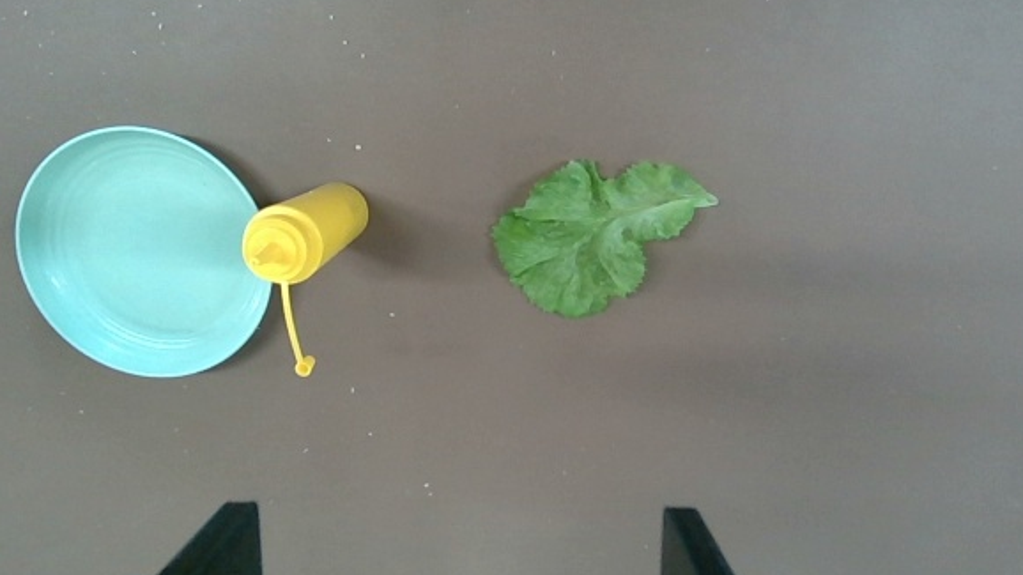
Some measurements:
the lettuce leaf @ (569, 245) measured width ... 14.6 centimetres
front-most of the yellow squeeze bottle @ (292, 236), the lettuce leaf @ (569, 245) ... The yellow squeeze bottle
